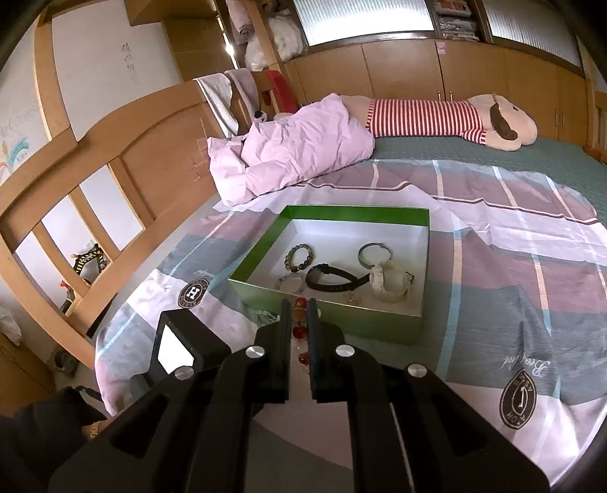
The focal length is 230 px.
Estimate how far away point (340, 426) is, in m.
0.20
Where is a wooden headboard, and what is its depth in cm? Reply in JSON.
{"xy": [150, 142], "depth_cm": 53.7}
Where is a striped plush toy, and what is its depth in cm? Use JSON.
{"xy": [454, 118], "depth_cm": 69.5}
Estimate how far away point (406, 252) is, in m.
0.37
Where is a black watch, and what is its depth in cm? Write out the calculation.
Pixel: (317, 271)
Edges: (306, 273), (360, 286)
Size in the image = √((360 − 306)² + (286 − 273)²) = 56 px
Actual size ≈ 8.7 cm
Depth = focal length × actual size ÷ size in the image = 230 × 8.7 ÷ 56 = 35.7 cm
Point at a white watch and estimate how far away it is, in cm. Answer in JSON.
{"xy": [389, 297], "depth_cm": 30.1}
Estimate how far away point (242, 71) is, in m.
0.77
